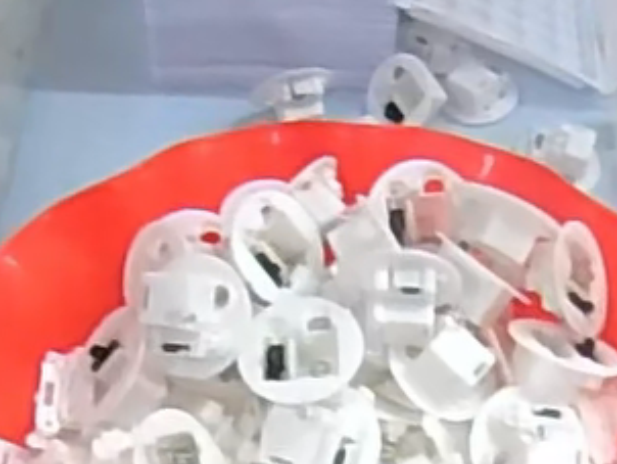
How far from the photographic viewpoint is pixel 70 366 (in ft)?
1.133

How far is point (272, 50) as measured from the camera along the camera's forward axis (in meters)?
0.477

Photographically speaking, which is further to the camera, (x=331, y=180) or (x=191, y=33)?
(x=191, y=33)

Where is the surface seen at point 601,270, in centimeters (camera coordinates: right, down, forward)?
(8.6, 1.1, 35.7)

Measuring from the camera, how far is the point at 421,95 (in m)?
0.469

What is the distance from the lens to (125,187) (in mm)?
368

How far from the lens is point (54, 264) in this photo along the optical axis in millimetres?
354

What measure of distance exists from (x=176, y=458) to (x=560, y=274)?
0.117 meters

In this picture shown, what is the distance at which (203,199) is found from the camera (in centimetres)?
37.3

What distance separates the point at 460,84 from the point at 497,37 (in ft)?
0.077

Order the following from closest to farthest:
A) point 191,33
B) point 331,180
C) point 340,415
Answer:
point 340,415
point 331,180
point 191,33

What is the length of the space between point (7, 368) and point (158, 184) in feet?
0.237

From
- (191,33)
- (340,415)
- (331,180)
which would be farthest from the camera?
(191,33)

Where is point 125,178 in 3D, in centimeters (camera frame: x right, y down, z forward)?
(-5.6, -1.6, 36.9)

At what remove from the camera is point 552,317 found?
34.0 centimetres

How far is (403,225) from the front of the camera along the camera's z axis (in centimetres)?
36.6

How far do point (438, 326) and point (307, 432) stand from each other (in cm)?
4.5

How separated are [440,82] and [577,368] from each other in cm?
17.5

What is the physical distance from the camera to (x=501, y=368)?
0.341 metres

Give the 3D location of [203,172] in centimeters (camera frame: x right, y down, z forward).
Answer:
(-3.2, -1.8, 37.4)

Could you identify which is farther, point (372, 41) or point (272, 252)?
point (372, 41)
